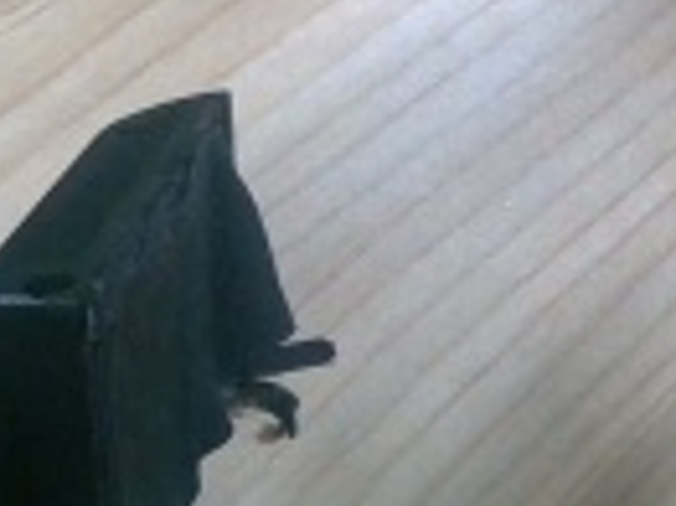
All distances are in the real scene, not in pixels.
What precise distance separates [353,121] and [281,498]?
0.157 feet

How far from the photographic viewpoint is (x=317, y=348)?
13.0 cm

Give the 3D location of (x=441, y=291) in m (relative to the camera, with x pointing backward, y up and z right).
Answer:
(-0.133, -0.004, 0.012)

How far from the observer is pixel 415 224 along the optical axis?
0.448ft

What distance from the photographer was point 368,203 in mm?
138

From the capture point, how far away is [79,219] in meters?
0.07

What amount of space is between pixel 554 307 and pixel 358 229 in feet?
0.08

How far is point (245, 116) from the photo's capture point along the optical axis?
14.3 cm

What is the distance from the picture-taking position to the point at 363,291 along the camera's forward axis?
0.13 metres

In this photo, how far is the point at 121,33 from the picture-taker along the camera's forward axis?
14.9 cm

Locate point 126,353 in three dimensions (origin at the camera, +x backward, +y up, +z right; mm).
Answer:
(-66, -6, -12)

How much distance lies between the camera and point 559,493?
0.12 metres

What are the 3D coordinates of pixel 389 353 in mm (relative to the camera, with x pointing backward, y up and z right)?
(-129, -11, 6)

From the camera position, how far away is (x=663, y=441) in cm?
12.5
